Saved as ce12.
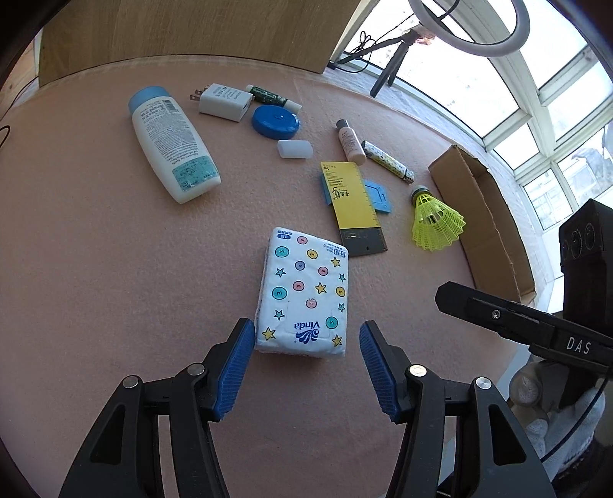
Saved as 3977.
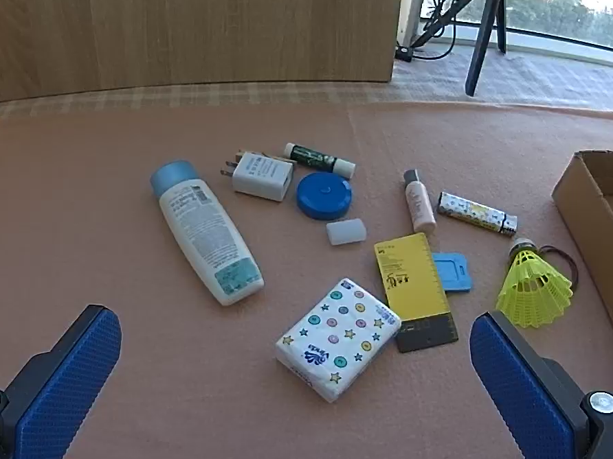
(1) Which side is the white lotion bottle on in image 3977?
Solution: Left
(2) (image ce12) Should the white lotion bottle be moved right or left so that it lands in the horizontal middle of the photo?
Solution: Right
